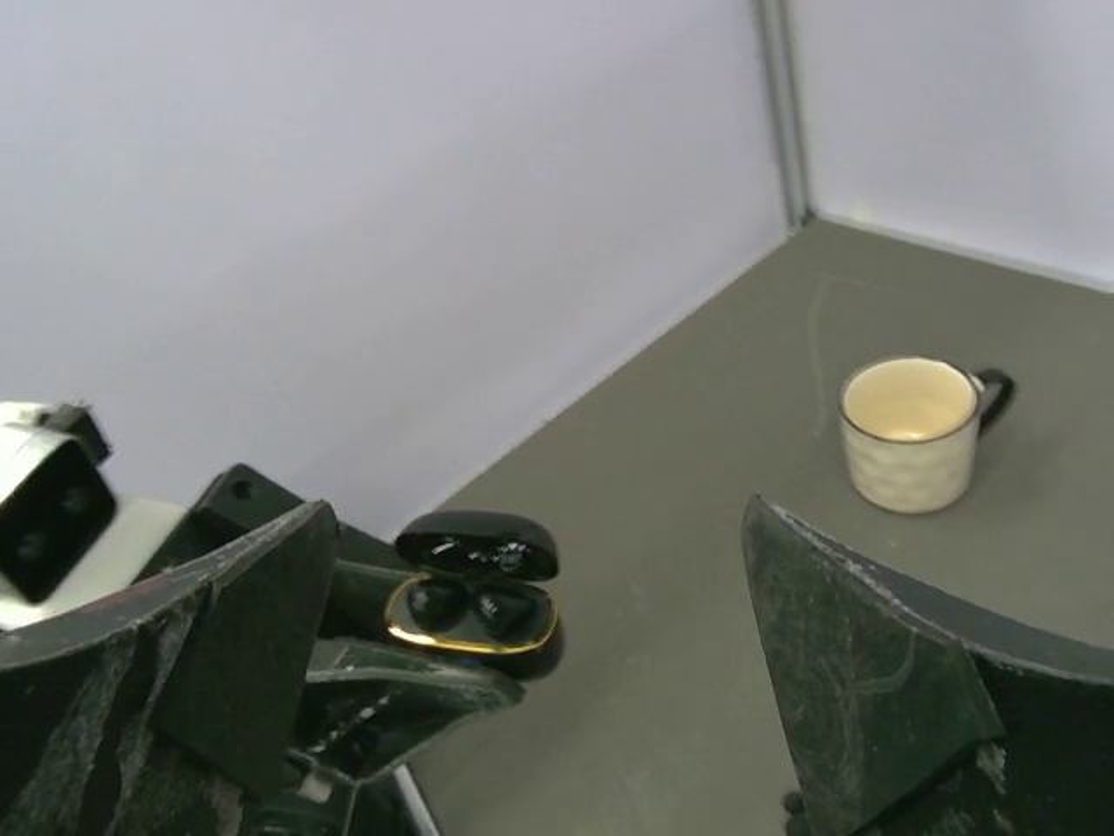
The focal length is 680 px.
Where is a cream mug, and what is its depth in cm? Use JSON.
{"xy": [918, 413], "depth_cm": 51.4}
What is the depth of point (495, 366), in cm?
73.8
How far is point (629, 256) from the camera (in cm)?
77.4
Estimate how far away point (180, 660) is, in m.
0.09
